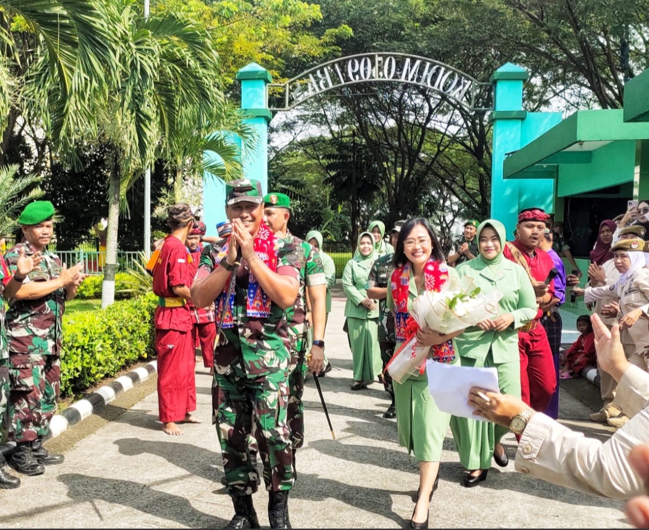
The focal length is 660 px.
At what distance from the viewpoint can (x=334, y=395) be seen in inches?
289

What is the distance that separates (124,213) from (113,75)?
12.3 meters

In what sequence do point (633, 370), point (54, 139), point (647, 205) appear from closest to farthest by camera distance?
point (633, 370) < point (647, 205) < point (54, 139)

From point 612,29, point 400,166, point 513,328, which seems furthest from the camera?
point 400,166

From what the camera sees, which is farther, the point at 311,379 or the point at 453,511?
the point at 311,379

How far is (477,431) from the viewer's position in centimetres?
453

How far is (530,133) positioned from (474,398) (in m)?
15.9

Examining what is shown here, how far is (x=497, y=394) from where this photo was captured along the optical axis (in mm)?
2092

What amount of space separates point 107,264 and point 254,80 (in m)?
6.47

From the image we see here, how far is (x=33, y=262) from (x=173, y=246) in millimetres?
1728

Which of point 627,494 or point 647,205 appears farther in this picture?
point 647,205

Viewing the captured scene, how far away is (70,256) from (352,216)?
613 inches

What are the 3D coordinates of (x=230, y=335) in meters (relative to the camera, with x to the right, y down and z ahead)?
(-0.52, 0.39, 3.66)

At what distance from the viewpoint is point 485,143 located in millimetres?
25844

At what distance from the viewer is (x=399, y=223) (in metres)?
7.66

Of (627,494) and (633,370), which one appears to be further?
(633,370)

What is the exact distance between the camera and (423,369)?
405 cm

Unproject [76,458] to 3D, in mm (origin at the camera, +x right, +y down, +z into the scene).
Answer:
(-1856, 1449, 4957)

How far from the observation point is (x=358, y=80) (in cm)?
1627

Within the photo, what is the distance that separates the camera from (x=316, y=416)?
20.8ft

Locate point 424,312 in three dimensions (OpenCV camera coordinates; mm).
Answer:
(575, 272, 3811)

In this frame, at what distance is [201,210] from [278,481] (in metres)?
14.0

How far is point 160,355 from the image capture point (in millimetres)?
5996
